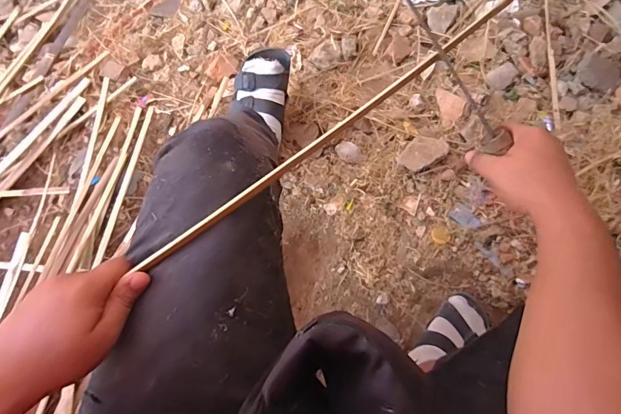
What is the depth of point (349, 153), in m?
0.843
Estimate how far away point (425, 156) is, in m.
0.812
